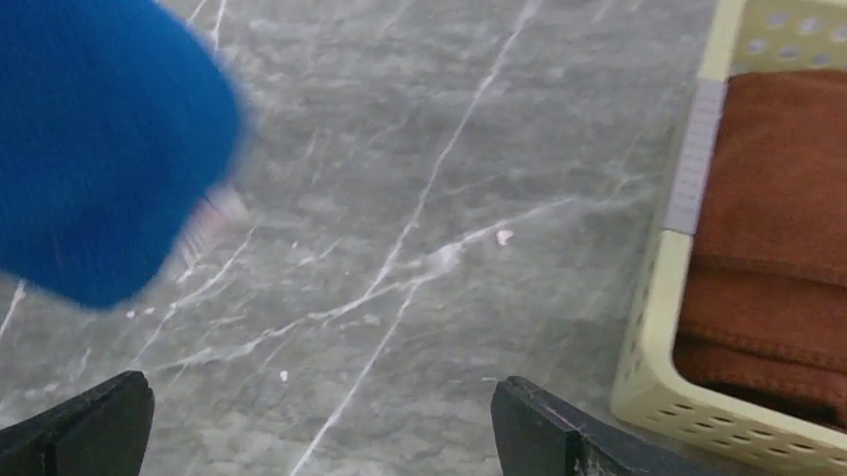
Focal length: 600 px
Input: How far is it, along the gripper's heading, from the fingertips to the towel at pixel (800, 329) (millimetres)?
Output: Approx. 69 millimetres.
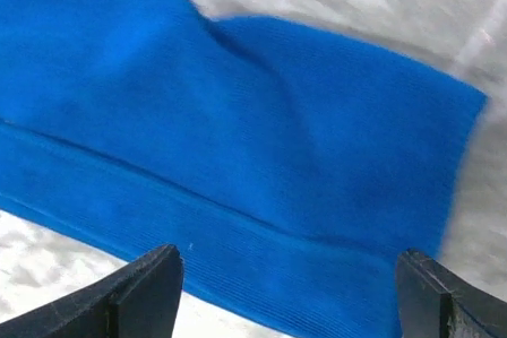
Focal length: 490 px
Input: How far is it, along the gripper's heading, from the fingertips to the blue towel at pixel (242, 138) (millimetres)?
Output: Approx. 78 millimetres.
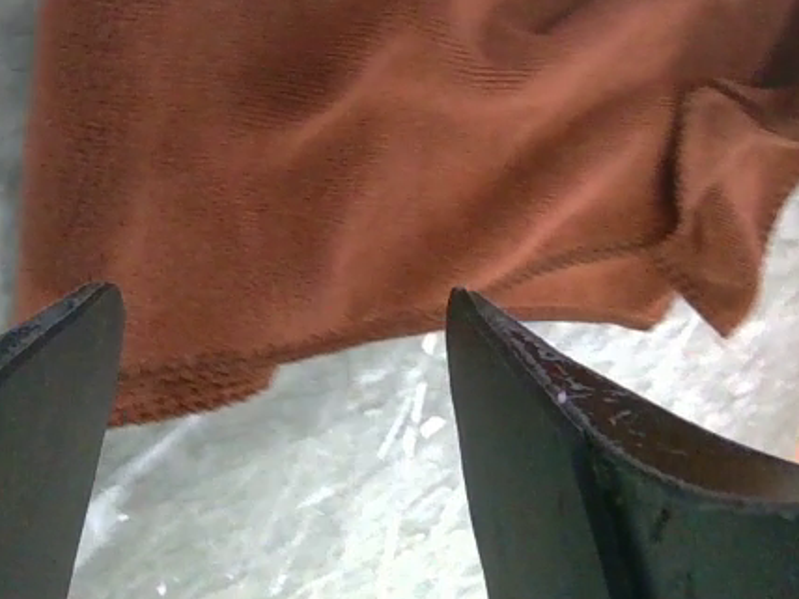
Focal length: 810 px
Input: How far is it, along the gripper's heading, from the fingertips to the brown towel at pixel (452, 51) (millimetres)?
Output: Approx. 83 millimetres.
